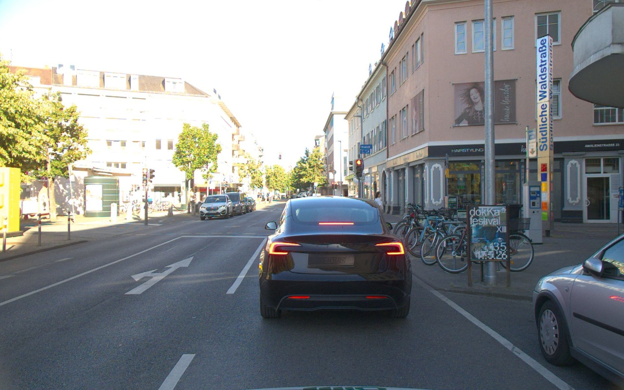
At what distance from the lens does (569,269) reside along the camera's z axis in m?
4.82

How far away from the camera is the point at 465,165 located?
3185cm

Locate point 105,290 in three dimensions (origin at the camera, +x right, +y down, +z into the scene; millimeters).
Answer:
(-3456, 1528, 8576)

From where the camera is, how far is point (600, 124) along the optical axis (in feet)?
81.6

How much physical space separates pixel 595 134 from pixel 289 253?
23.6m

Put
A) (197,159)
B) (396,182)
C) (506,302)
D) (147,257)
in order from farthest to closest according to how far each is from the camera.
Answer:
1. (197,159)
2. (396,182)
3. (147,257)
4. (506,302)

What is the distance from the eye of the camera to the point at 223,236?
61.4ft

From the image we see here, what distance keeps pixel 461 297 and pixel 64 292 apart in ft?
20.7

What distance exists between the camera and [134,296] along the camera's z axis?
311 inches

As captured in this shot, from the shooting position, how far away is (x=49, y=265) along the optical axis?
12.3m

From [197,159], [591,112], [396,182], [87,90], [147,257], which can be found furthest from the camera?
[87,90]

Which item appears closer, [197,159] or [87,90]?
[197,159]

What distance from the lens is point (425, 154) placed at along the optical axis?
2814cm

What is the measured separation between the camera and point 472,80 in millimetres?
26757

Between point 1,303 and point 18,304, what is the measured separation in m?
0.31

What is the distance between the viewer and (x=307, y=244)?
5769 mm

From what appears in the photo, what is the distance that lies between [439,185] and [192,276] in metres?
19.5

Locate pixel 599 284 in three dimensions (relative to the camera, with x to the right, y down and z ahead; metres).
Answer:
(2.22, 0.69, 4.14)

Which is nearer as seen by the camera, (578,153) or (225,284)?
(225,284)

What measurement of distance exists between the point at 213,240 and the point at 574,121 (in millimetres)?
18287

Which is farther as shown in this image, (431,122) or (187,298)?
(431,122)

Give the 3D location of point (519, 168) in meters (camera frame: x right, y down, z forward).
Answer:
(10.15, -1.13, 26.34)

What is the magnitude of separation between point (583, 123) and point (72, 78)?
7242cm
